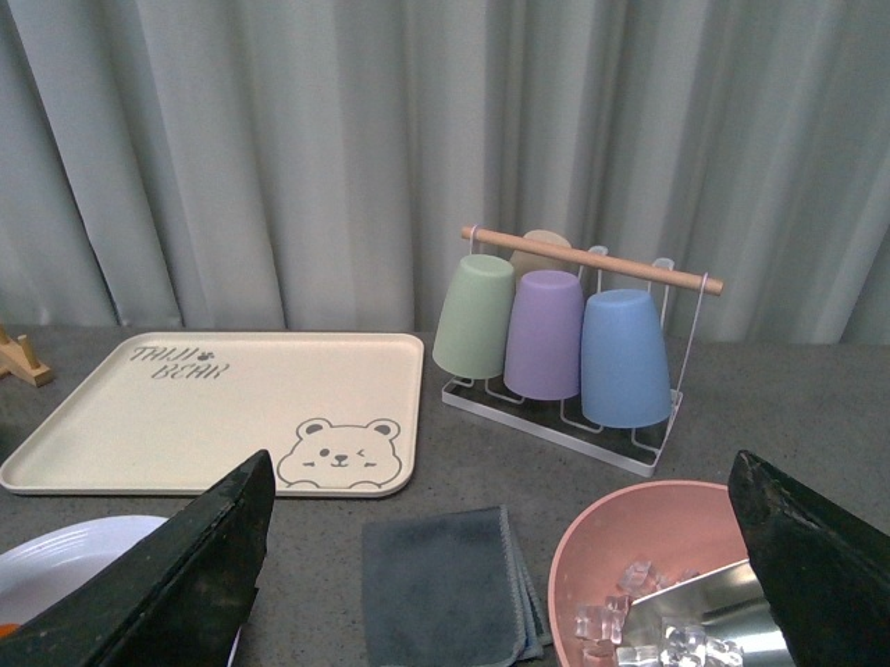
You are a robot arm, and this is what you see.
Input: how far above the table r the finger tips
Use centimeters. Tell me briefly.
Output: The drop is 30.1 centimetres.
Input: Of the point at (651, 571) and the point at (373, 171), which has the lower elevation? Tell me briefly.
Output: It's the point at (651, 571).
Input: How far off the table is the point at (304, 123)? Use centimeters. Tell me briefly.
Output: Its height is 26.6 centimetres.
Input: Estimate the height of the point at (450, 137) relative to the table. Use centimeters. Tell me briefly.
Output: Its height is 24.8 centimetres.
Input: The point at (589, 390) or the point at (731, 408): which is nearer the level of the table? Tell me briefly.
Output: The point at (731, 408) is lower.
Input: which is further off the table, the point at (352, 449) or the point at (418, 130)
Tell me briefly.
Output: It's the point at (418, 130).
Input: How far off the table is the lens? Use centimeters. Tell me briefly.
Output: It's 37.2 centimetres up.
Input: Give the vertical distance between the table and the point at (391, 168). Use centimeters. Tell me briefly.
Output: It's 21.4 centimetres up.
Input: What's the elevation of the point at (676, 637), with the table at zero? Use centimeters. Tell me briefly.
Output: It's 5.7 centimetres up.
